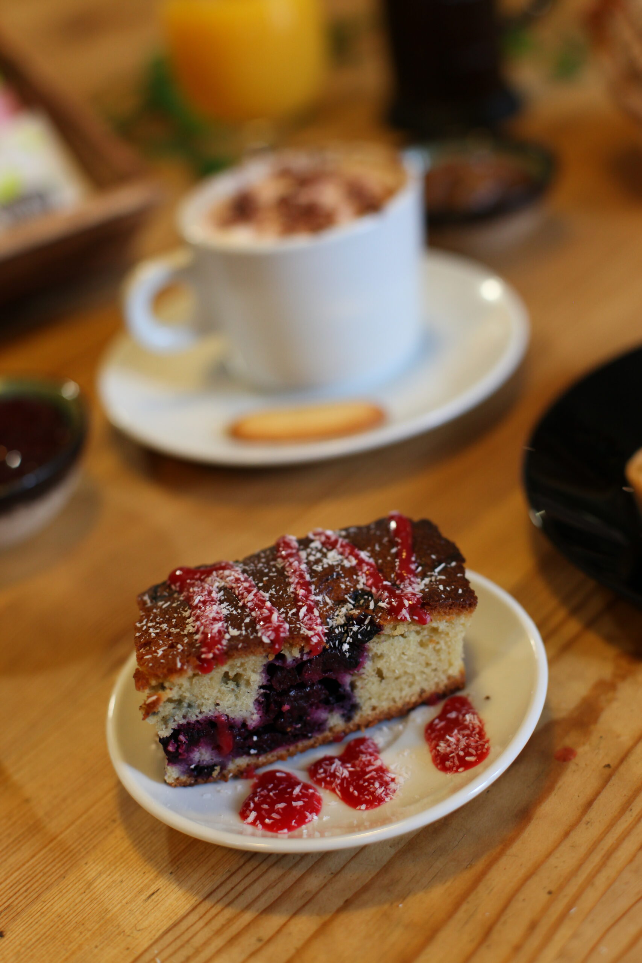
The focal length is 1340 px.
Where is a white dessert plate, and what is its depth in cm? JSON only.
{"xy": [399, 745], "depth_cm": 42.6}
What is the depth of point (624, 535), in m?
0.462
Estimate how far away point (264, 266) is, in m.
0.555
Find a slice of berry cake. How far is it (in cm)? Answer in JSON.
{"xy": [299, 645], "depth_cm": 41.5}
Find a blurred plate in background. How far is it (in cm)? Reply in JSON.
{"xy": [407, 399], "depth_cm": 57.0}
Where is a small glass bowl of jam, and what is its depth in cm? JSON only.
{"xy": [484, 192], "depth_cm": 68.7}
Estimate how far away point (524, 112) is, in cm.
84.0
